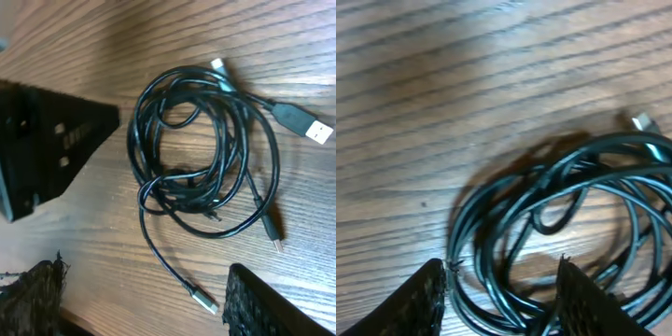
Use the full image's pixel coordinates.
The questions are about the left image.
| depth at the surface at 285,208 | 9.7 inches |
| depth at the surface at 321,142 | 8.3 inches |
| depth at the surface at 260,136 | 9.5 inches |
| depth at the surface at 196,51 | 9.8 inches |
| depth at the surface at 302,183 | 9.3 inches |
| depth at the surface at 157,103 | 10.2 inches |
